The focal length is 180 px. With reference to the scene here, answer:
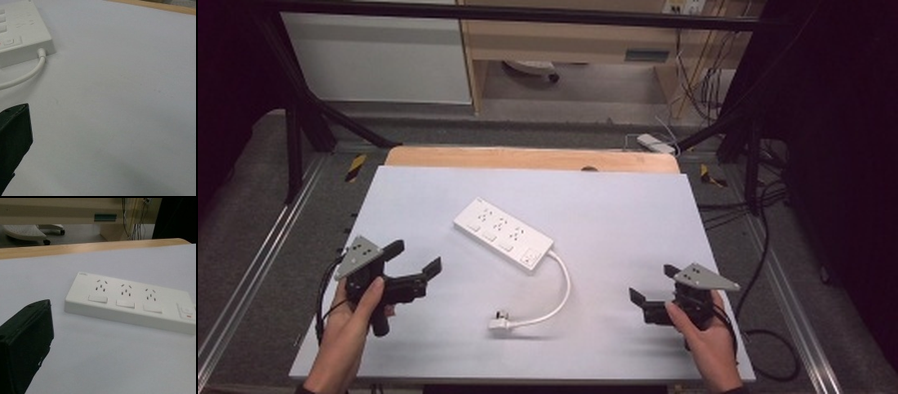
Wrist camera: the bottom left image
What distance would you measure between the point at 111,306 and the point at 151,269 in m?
0.207

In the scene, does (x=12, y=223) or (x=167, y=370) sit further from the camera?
(x=12, y=223)

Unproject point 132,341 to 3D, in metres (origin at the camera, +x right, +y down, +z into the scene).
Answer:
(0.051, 0.066, 0.257)

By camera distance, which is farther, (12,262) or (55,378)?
(12,262)

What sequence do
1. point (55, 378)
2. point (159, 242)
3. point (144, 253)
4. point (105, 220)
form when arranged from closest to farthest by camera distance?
point (55, 378), point (144, 253), point (159, 242), point (105, 220)

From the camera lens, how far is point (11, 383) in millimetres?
64

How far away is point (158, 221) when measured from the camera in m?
1.498

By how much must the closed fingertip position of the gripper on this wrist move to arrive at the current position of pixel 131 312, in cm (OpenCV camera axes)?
(3.4, 1.8, 15.6)

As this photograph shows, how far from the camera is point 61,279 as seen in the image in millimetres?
356

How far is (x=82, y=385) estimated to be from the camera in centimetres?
20.2

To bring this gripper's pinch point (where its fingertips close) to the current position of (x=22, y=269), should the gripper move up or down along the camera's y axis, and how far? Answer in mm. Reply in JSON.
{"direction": "up", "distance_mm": 61}

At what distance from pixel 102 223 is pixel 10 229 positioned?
0.879 meters

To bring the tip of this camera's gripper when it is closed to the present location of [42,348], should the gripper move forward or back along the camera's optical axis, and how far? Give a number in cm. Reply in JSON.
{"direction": "back", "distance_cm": 2.8}

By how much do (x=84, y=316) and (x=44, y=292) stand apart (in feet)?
0.296

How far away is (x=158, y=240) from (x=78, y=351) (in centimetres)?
55.8

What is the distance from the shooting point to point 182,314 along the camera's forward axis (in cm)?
27.4

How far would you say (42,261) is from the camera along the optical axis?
40.0 cm

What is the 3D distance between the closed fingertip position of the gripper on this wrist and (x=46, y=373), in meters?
0.149

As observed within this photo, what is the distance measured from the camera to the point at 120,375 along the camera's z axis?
21.5cm

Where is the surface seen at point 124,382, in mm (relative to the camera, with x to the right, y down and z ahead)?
(32, 103, 209)

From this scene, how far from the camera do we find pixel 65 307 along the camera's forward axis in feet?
0.918

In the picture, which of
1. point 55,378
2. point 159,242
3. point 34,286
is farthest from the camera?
point 159,242

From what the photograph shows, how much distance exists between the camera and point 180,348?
0.833 ft

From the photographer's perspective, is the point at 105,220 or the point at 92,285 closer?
the point at 92,285

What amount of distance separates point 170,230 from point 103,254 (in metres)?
1.239

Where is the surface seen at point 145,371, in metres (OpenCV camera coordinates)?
(0.061, 0.097, 0.222)

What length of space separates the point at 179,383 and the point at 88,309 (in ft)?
0.521
